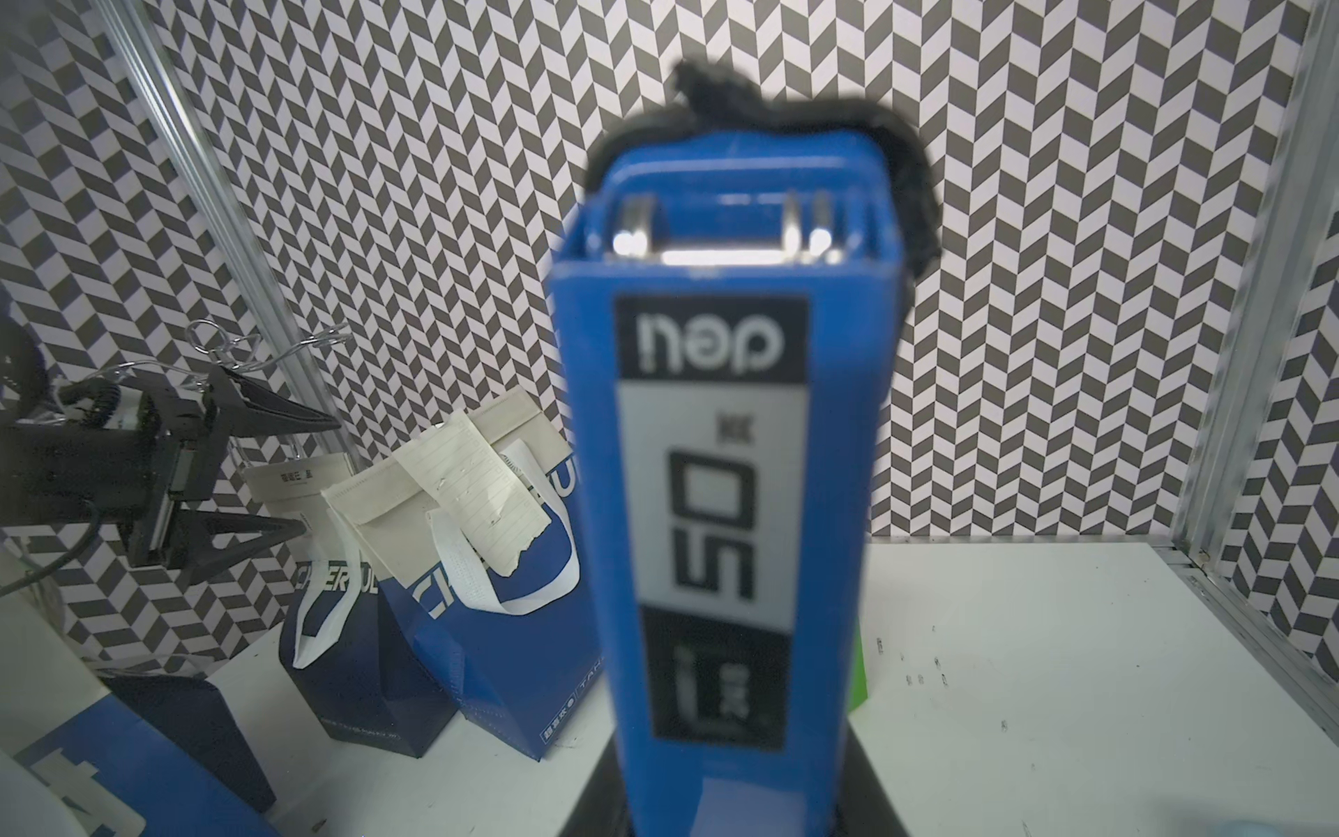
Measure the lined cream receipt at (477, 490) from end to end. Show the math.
Physical span ≈ 13.1 cm
Opposite edges: (426, 431), (526, 547)
Span in the image = √((526 − 426)² + (547 − 431)²) = 153 px
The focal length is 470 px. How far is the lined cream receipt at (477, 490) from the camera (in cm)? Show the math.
Depth = focal length × physical span ÷ span in the image = 470 × 13.1 ÷ 153 = 40.2 cm
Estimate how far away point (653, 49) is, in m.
0.465
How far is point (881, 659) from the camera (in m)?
0.458
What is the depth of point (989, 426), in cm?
52.6
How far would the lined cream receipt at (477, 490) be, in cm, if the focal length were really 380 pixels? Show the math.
Depth = focal length × physical span ÷ span in the image = 380 × 13.1 ÷ 153 = 32.5 cm
